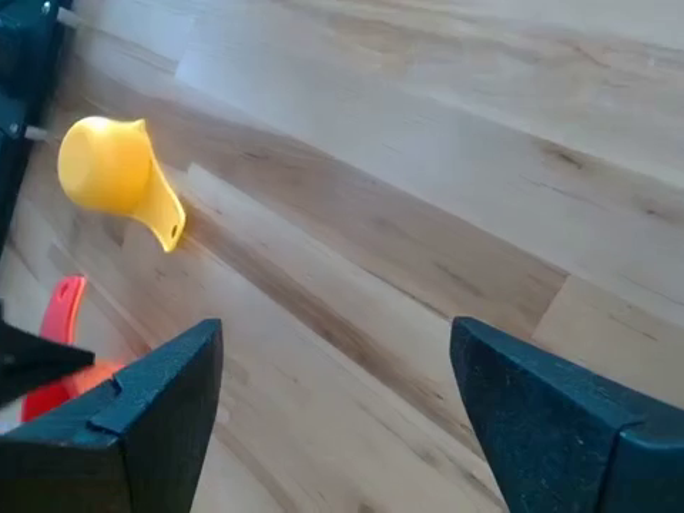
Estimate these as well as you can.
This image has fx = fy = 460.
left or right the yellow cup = left
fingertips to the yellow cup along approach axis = 22.2 centimeters
